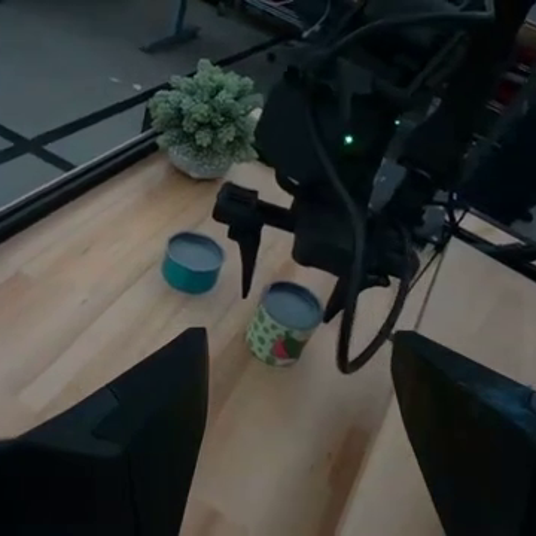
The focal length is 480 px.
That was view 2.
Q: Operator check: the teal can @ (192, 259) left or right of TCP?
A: Left
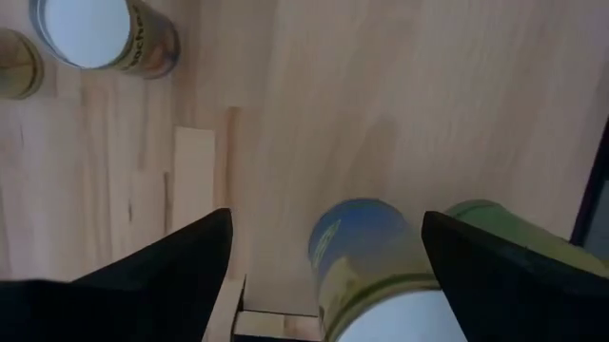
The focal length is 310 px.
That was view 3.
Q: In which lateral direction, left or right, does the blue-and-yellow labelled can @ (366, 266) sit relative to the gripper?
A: Right
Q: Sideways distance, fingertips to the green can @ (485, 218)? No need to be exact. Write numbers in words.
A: Right: ninety-one millimetres
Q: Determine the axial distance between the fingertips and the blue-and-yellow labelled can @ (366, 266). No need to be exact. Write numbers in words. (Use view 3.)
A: Twelve millimetres
